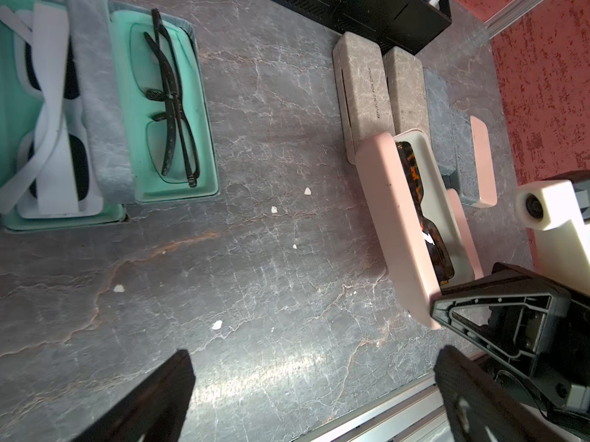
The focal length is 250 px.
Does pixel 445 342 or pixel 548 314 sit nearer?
pixel 548 314

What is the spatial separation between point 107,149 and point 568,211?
290 mm

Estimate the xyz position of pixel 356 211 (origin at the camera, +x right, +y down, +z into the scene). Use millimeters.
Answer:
(83, -12, 322)

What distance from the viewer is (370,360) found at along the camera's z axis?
295mm

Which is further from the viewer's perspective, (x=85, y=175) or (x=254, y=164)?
(x=254, y=164)

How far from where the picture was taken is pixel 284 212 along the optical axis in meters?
0.275

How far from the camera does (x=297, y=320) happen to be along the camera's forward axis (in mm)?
262

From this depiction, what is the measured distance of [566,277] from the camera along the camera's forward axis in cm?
17.2

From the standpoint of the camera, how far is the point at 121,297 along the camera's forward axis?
203mm

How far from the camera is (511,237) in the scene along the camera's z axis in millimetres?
510

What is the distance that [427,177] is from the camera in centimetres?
28.0

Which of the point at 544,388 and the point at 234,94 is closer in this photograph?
the point at 544,388

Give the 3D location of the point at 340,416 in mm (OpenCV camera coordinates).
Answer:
(50, 198, 266)

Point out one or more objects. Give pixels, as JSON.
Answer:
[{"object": "open pink hard-shell glasses case", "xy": [397, 214]}]

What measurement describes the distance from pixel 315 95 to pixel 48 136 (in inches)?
10.13

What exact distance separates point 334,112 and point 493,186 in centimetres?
35.8

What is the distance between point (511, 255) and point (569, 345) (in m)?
0.444

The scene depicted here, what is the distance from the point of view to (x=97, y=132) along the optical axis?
0.457 feet
